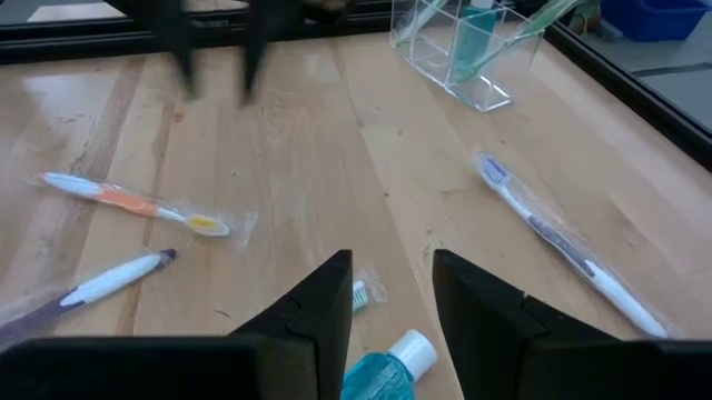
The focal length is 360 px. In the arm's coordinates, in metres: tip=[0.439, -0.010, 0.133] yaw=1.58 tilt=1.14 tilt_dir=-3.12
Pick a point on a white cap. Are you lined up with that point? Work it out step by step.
White cap: pixel (414, 350)
Spot straight below the gripper: (382, 387)
Gap right in the picture ≈ 0.018 m
Gap up in the picture ≈ 0.019 m
Picture right, in the arm's axes = (cos(yaw), sin(yaw)) = (cos(1.58), sin(1.58)) = (-0.009, 1.000)
Picture up, in the arm's axes = (-sin(yaw), cos(yaw)) = (-1.000, -0.009)
Move = gap right × picture right + gap up × picture up = 0.018 × (-0.009, 1.000) + 0.019 × (-1.000, -0.009) = (-0.019, 0.018) m
Goal = tip + move = (0.439, -0.010) + (-0.019, 0.018) = (0.420, 0.008) m
Distance to move = √((-0.019)² + 0.018²) = 0.026 m
Lined up (within 0.02 m)? 0.026 ≥ 0.02, so no
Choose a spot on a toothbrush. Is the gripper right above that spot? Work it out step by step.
Toothbrush: pixel (107, 193)
Spot straight below the gripper: (382, 387)
Gap right in the picture ≈ -0.218 m
Gap up in the picture ≈ 0.146 m
Picture right, in the arm's axes = (cos(yaw), sin(yaw)) = (cos(1.58), sin(1.58)) = (-0.009, 1.000)
Picture up, in the arm's axes = (-sin(yaw), cos(yaw)) = (-1.000, -0.009)
Move = gap right × picture right + gap up × picture up = -0.218 × (-0.009, 1.000) + 0.146 × (-1.000, -0.009) = (-0.144, -0.219) m
Goal = tip + move = (0.439, -0.010) + (-0.144, -0.219) = (0.295, -0.229) m
Distance to move = √((-0.144)² + (-0.219)²) = 0.262 m
Lined up (within 0.02 m)? 0.262 ≥ 0.02, so no
